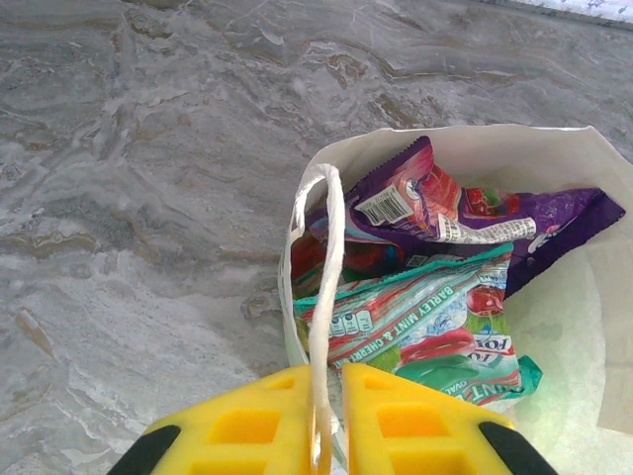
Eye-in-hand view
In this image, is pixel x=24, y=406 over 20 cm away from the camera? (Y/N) Y
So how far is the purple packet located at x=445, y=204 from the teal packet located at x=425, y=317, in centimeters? 6.5 cm
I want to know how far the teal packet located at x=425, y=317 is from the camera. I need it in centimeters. 21.9 cm
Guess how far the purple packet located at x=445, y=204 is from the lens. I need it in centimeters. 22.0 cm
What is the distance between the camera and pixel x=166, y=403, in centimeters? 35.3 cm
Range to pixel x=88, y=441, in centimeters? 33.2 cm
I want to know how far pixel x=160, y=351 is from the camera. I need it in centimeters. 36.2 cm
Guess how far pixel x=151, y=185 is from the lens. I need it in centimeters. 39.5 cm
